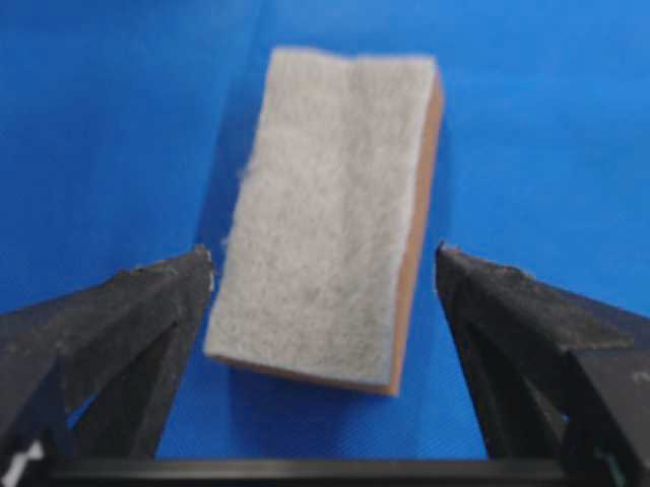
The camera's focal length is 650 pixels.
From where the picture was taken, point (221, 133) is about 9.1 inches away.
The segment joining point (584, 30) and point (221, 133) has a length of 5.2 inches.
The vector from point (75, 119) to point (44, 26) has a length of 2.0 inches.
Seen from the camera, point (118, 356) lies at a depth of 4.4 inches.
